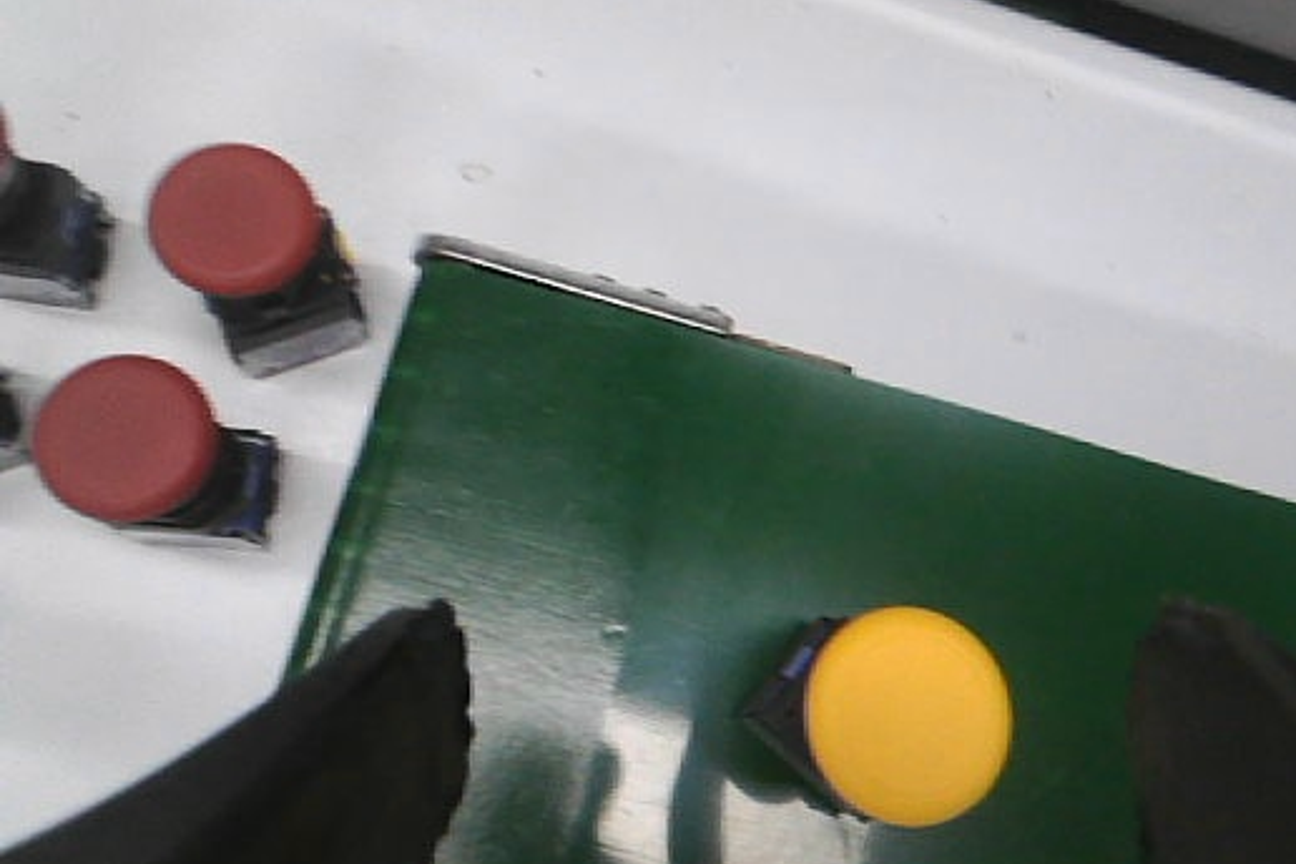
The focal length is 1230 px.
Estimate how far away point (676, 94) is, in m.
0.399
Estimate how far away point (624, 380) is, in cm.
30.2
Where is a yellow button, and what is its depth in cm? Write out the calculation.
Location: (907, 699)
Edges: (909, 609), (909, 825)
Size in pixels = 825 − 609 = 216 px
Real size ≈ 3.5 cm
Distance = focal length × real size ÷ size in pixels = 1230 × 3.5 ÷ 216 = 19.9 cm
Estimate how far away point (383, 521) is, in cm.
28.3
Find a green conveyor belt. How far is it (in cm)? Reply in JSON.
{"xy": [634, 496], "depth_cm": 29.6}
